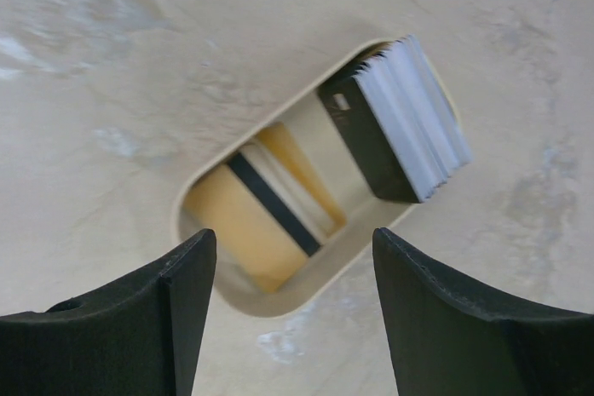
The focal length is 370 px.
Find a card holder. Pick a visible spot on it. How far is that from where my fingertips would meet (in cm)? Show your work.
Where the fingertips would meet: at (293, 235), depth: about 15.0 cm
Card holder: at (289, 204), depth: about 25.5 cm
Ahead = object depth - fingertip depth = 25.5 - 15.0 = 10.5 cm
Right of the fingertips: about -0.4 cm
Down from the fingertips: about -1.0 cm
Straight-line distance = sqrt(ahead^2 + right^2 + down^2) = sqrt(10.5^2 + (-0.4)^2 + (-1.0)^2) = 10.6 cm
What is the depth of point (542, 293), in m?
0.342
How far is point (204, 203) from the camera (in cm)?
23.8
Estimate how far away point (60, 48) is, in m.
0.205
